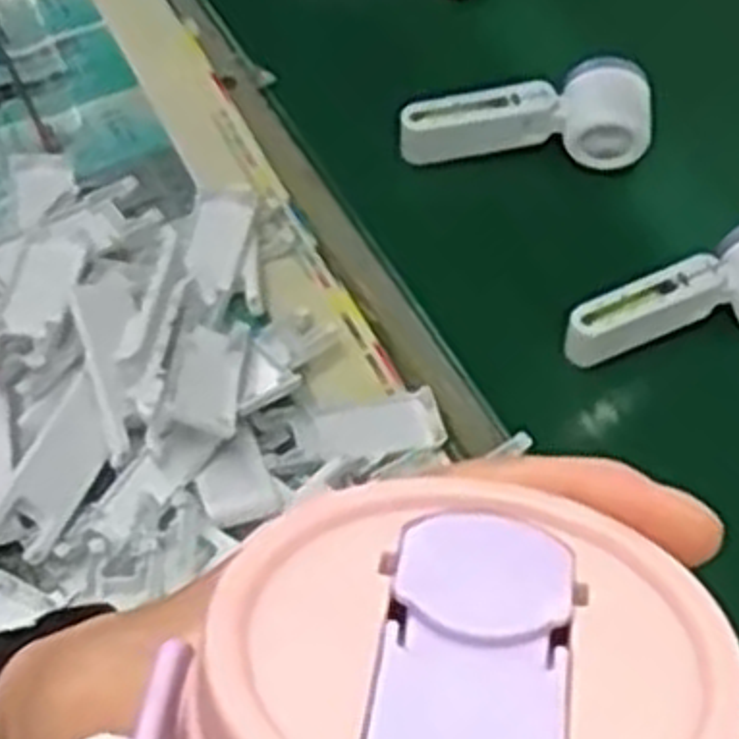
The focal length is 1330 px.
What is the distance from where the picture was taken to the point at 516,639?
0.191 metres

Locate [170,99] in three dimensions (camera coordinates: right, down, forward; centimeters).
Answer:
(-13.5, -18.3, 91.3)

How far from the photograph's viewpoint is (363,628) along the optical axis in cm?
19.1

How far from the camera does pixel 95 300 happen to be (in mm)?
764

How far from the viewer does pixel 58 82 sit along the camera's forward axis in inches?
36.21

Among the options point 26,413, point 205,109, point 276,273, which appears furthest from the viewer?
point 205,109

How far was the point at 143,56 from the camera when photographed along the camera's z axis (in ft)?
3.029

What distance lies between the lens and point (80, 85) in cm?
91.9

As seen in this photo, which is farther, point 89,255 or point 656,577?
point 89,255

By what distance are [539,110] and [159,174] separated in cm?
25.5

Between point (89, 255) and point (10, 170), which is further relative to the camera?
point (10, 170)

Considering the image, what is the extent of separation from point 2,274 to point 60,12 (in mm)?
258

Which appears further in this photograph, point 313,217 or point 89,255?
point 313,217

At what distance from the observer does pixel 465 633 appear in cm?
19.2

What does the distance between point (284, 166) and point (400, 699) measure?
0.723 metres

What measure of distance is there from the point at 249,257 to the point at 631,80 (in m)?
0.285

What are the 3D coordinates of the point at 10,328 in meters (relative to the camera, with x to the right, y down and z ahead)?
(-0.197, -0.022, 0.743)

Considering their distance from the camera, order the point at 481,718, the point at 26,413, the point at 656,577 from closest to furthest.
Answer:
the point at 481,718, the point at 656,577, the point at 26,413

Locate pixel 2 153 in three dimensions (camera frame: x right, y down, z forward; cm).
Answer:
(-23.6, -13.9, 87.1)

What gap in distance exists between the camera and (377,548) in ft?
0.674

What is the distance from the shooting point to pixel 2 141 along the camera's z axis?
2.871ft

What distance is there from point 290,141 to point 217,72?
81 mm

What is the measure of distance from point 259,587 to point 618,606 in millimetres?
53
